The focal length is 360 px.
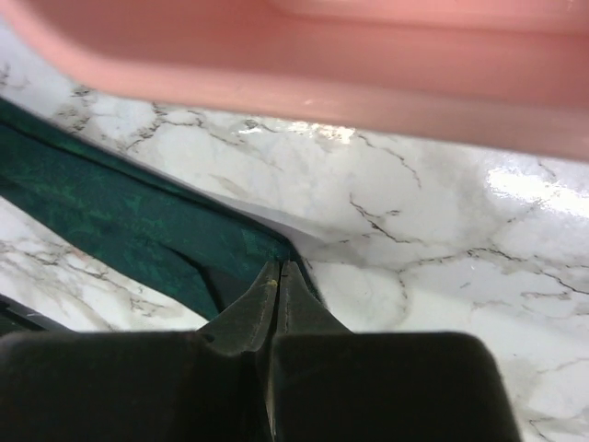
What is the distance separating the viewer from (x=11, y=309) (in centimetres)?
30.8

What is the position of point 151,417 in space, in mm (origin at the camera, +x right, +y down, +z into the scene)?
(-12, 16, 29)

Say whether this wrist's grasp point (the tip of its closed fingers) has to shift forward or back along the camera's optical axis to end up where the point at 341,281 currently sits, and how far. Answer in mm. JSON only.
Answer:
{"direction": "forward", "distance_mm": 18}

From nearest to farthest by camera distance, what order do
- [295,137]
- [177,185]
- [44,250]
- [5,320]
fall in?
1. [295,137]
2. [177,185]
3. [44,250]
4. [5,320]

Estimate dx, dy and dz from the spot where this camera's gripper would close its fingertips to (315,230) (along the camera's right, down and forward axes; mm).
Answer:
(14, -16, 10)

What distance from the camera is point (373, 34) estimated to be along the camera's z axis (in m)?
0.103

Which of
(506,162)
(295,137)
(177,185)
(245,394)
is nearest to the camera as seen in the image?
(245,394)

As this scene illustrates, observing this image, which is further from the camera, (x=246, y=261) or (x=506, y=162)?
(x=246, y=261)

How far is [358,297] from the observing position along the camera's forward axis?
0.553 feet

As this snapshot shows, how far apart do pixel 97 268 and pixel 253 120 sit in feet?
0.518

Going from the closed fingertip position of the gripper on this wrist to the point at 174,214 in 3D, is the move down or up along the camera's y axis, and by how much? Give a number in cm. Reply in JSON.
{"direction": "up", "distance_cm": 2.4}

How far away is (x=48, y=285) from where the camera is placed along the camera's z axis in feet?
0.866

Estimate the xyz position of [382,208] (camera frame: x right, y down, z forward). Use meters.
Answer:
(0.034, -0.006, 0.143)

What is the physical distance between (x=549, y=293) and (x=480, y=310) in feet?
0.085

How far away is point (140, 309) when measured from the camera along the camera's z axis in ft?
0.776

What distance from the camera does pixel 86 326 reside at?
274 mm

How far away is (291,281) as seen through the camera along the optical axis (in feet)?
0.387

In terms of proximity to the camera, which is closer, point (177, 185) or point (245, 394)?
point (245, 394)

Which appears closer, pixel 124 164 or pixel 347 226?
pixel 347 226

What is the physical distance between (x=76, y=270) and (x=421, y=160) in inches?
9.00

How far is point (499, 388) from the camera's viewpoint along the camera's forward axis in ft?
0.101

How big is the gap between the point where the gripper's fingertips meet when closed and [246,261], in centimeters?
3.0

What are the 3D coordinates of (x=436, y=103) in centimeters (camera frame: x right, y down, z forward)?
(1.7, -1.4, 4.3)

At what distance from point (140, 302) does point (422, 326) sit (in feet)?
0.567

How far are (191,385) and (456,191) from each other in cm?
11.9

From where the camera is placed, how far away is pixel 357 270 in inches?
6.36

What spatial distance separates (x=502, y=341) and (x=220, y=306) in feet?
0.455
